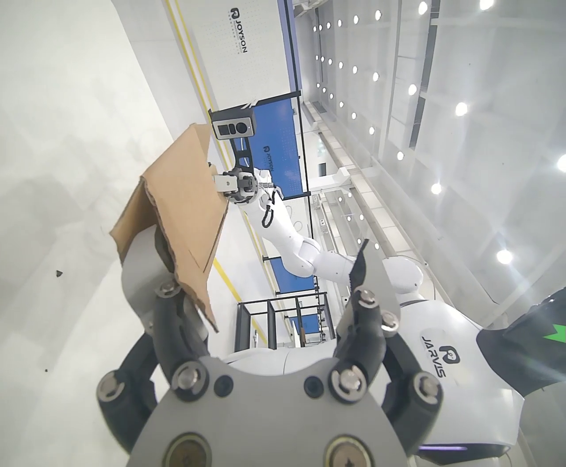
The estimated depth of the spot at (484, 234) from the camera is 3.48 m.
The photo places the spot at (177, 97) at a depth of 1.88 m.
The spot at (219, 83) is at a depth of 2.42 m.
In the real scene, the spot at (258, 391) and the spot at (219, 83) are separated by 3.06 m, point to point.
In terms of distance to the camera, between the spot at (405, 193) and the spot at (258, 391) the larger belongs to the spot at (405, 193).
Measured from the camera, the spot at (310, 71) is 6.68 m away.
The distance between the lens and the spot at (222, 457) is 0.04 m.
